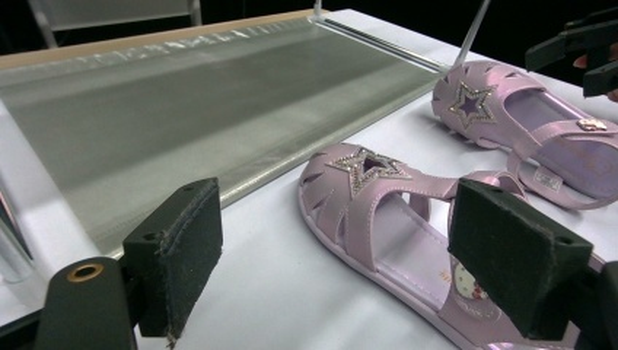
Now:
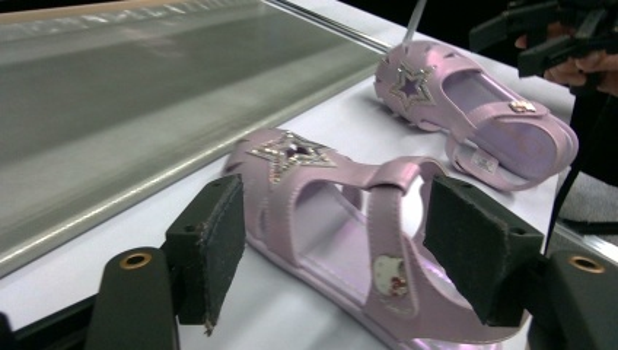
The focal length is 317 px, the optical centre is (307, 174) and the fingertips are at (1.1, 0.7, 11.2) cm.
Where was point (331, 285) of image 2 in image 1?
[406, 289]
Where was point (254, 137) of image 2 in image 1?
[330, 151]
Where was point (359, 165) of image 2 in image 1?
[434, 178]
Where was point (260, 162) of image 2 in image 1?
[338, 173]
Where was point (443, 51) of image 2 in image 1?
[505, 71]
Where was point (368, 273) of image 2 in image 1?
[442, 278]
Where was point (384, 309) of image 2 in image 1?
[464, 313]
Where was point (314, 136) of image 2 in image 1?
[381, 151]
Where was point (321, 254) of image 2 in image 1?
[394, 260]
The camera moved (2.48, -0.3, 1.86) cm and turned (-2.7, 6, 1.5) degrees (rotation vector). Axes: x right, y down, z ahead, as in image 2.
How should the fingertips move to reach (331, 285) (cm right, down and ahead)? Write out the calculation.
In image 1: (406, 289)
Lens distortion: small
With the camera's turn undone = (406, 289) rotated by (2.7, -6, -1.5) degrees = (372, 267)
Parallax in x = 372 − 331 = 41 px
Pixels from centre = 372 − 307 = 65 px
Depth = (focal length × move right − pixels from centre × move ahead) / parallax = (317 × 2.48 − 65 × 1.86) / 41 = (786.16 − 120.9) / 41 = 665.26 / 41 = 16.2 cm
Right of the camera = (x − centre x) × depth / focal length = (331 − 307) × 16.2 / 317 = 1.2 cm
Down from the camera = (y − centre y) × depth / focal length = (285 − 174) × 16.2 / 317 = 5.7 cm
From the fingertips = (right, down, depth) − fingertips = (1.2, 5.7, 16.2) − (1.1, 0.7, 11.2) = (0.1, 5.0, 5.0) cm
Is that point where the fingertips would close? no
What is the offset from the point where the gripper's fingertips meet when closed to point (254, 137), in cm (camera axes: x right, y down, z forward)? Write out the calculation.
In image 1: (330, 151)
Lens distortion: small
With the camera's turn undone = (330, 151) rotated by (2.7, -6, -1.5) degrees = (296, 136)
Parallax in x = 296 − 254 = 42 px
Pixels from centre = 296 − 307 = -11 px
Depth = (focal length × move right − pixels from centre × move ahead) / parallax = (317 × 2.48 − (-11) × 1.86) / 42 = (786.16 − (-20.46)) / 42 = 806.62 / 42 = 19.2 cm
Right of the camera = (x − centre x) × depth / focal length = (254 − 307) × 19.2 / 317 = -3.2 cm
Down from the camera = (y − centre y) × depth / focal length = (137 − 174) × 19.2 / 317 = -2.2 cm
From the fingertips = (right, down, depth) − fingertips = (-3.2, -2.2, 19.2) − (1.1, 0.7, 11.2) = (-4.3, -2.9, 8.0) cm
Is that point where the fingertips would close? no
